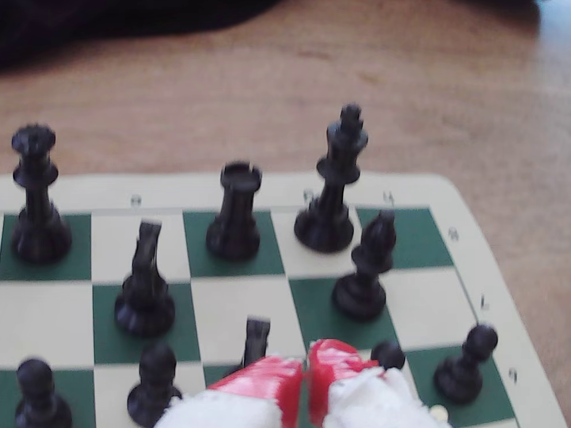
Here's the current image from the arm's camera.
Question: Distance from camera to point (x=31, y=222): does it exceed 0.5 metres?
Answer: no

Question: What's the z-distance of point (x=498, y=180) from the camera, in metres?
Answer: roughly 0.347 metres

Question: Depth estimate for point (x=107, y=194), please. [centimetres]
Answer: roughly 29.0 centimetres

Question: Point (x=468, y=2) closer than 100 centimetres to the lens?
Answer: yes

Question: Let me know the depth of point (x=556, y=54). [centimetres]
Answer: roughly 47.8 centimetres

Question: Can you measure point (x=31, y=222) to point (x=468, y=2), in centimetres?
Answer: roughly 39.7 centimetres

